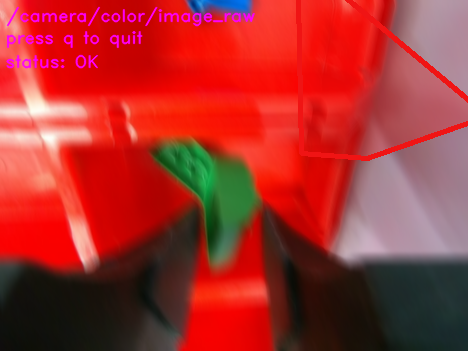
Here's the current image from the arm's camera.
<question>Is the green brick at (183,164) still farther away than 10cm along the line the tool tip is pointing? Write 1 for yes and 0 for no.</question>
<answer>0</answer>
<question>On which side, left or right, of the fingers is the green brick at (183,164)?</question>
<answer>Left.</answer>
